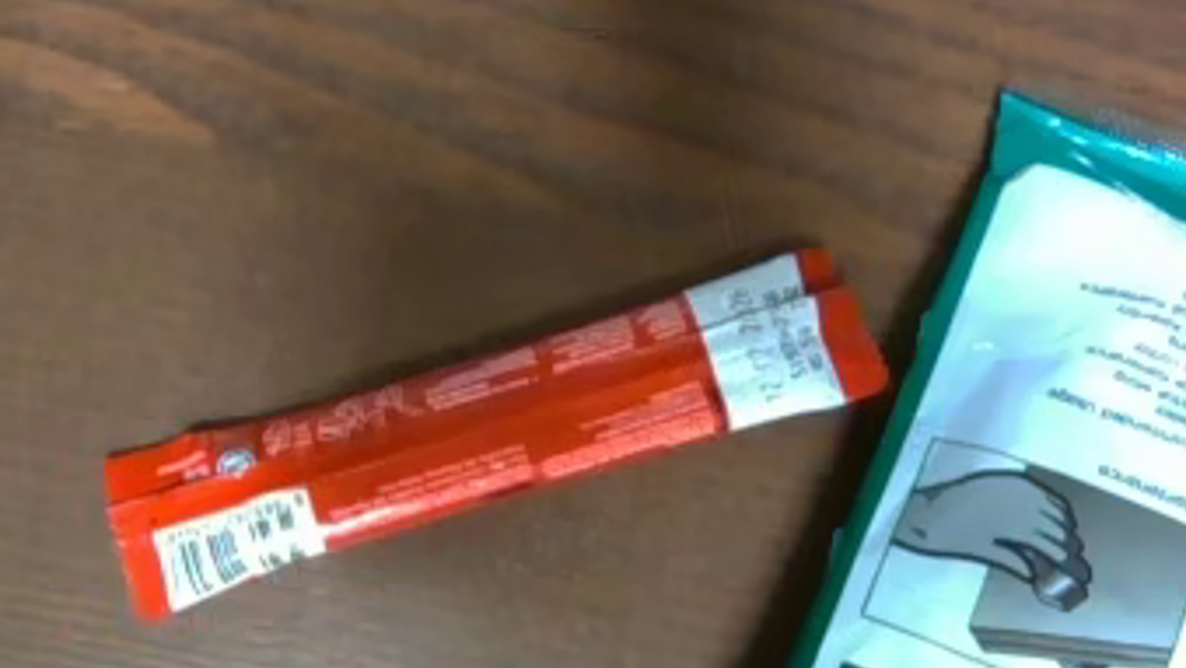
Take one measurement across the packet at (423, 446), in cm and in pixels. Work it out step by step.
Physical size ≈ 15.7 cm
Opposite edges: (115, 543), (860, 309)
Apparent size = √((860 − 115)² + (543 − 309)²) = 781 px
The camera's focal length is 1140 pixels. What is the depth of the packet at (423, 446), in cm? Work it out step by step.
Distance = focal length × physical size / apparent size = 1140 × 15.7 / 781 = 22.9 cm
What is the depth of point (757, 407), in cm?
22.7
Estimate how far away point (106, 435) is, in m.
0.23
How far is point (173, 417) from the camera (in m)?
0.23
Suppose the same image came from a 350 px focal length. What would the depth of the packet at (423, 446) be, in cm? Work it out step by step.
Distance = focal length × physical size / apparent size = 350 × 15.7 / 781 = 7.0 cm
